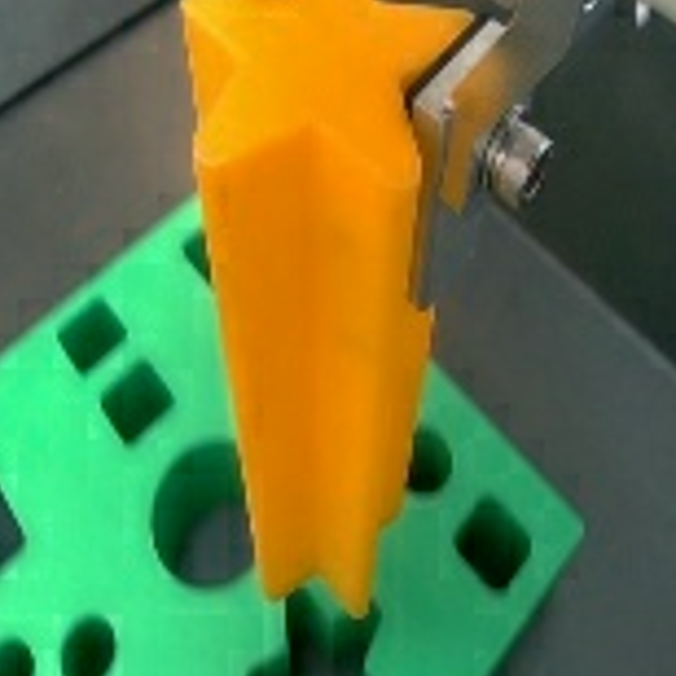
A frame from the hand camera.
**The green block at (x=37, y=673) is it farther from camera than the spot at (x=309, y=651)? Return JSON.**
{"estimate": false}

**I'd like the distance from the camera to the spot at (x=432, y=199). Answer in millimeters. Return JSON.**
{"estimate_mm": 115}

**What's farther from the viewpoint: the spot at (x=265, y=436) or the spot at (x=612, y=89)? Return JSON.**
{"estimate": "spot at (x=612, y=89)"}

**i need the depth for the spot at (x=331, y=327)
Answer in millimeters. Return JSON.**
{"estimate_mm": 138}

**I need the actual distance from the spot at (x=612, y=89) to the green block at (x=37, y=673), not the on-screen one. Answer in millimeters. Return JSON.**
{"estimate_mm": 341}

